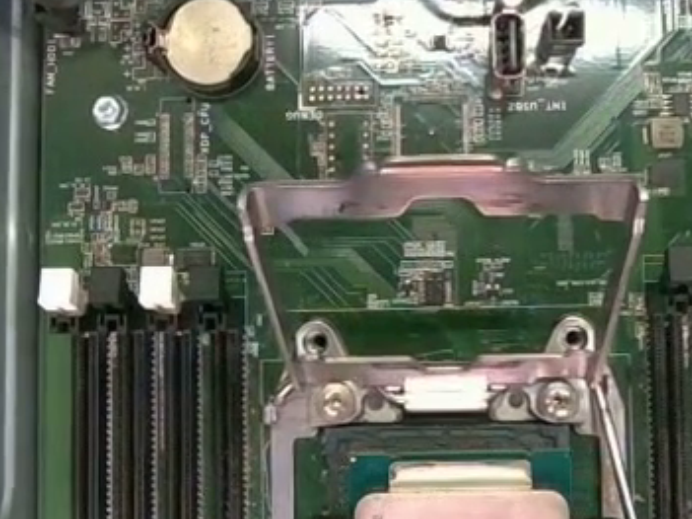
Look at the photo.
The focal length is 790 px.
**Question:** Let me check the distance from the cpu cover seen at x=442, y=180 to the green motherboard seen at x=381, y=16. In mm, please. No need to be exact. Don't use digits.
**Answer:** thirty-nine millimetres

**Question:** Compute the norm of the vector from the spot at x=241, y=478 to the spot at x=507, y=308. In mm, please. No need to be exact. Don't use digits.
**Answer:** sixty-eight millimetres

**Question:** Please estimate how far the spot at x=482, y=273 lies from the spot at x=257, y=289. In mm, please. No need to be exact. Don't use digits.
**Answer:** forty-nine millimetres

